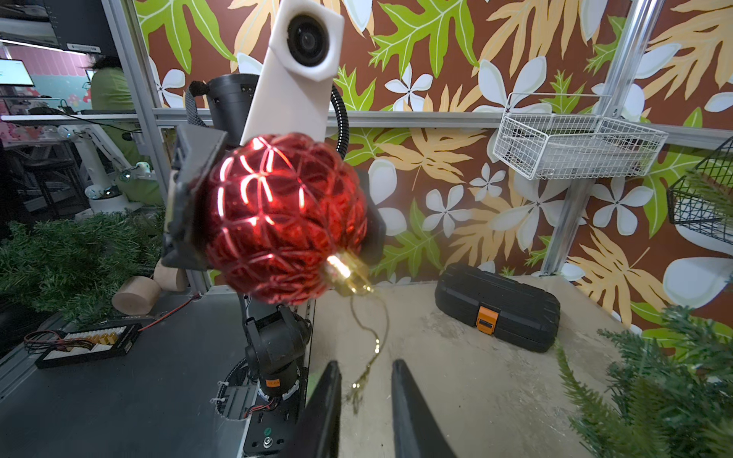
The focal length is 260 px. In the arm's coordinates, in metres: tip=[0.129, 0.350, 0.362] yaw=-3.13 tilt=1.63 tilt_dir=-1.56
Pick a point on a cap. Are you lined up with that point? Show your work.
Cap: at (348, 273)
Spot straight below the gripper: (366, 374)
Error right in the picture: about -0.007 m
Error up in the picture: about -0.003 m
Picture right, in the arm's axes = (cos(yaw), sin(yaw)) = (cos(-3.13), sin(-3.13)) = (-1.000, -0.012)
Picture up, in the arm's axes = (-sin(yaw), cos(yaw)) = (0.012, -1.000)
Move = error right * picture right + error up * picture up = -0.007 * (-1.000, -0.012) + (-0.003) * (0.012, -1.000) = (0.007, 0.003) m
Goal = tip + move = (0.129, 0.350) + (0.007, 0.003) = (0.136, 0.353) m
Distance to move = sqrt(0.007^2 + 0.003^2) = 0.008 m
Lined up (within 0.02 m)? 0.008 < 0.02, so yes
